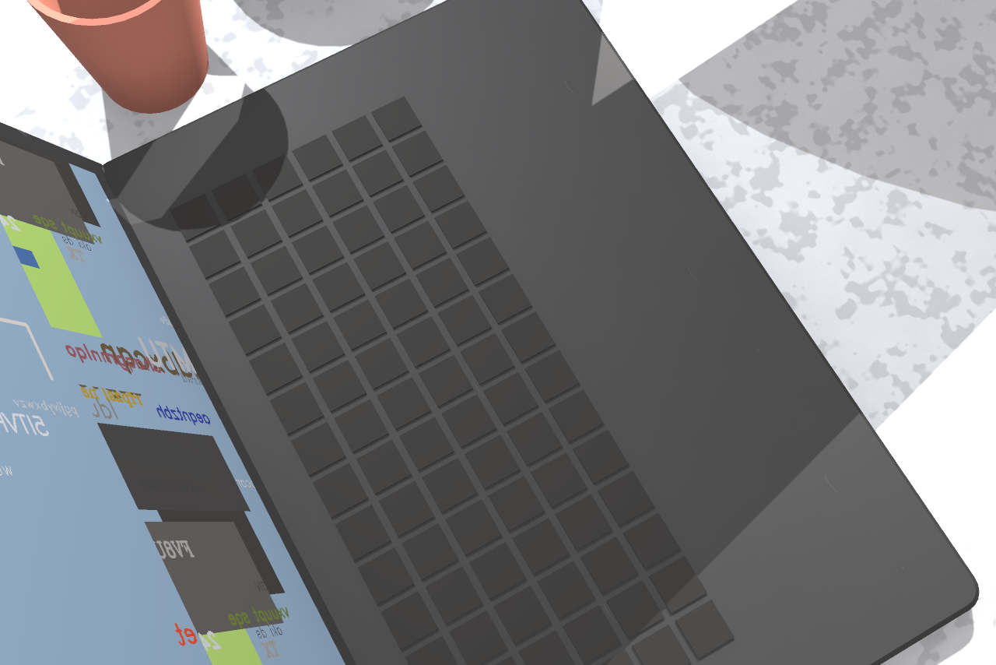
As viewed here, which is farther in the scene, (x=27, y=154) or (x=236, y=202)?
(x=236, y=202)

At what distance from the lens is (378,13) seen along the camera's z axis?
1.964ft

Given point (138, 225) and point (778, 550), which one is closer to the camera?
point (778, 550)

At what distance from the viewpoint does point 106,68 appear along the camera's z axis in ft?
1.75

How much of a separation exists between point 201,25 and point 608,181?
18.4 centimetres

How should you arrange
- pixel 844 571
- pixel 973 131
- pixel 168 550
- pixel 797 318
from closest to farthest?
pixel 168 550, pixel 844 571, pixel 797 318, pixel 973 131

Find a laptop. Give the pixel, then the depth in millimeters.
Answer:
[430, 387], 525 millimeters

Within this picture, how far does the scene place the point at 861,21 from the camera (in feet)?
1.96

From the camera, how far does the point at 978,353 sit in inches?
21.44

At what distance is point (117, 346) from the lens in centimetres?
47.5

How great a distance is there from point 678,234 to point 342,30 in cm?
18.0

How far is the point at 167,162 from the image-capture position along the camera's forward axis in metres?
0.56

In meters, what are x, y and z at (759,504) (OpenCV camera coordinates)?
(0.101, 0.067, 0.511)

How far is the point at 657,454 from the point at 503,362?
0.234 feet

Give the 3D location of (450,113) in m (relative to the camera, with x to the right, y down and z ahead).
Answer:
(-0.020, -0.094, 0.568)

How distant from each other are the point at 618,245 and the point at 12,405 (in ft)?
0.83

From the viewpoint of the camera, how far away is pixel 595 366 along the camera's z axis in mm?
530

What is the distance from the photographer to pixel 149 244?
0.55m
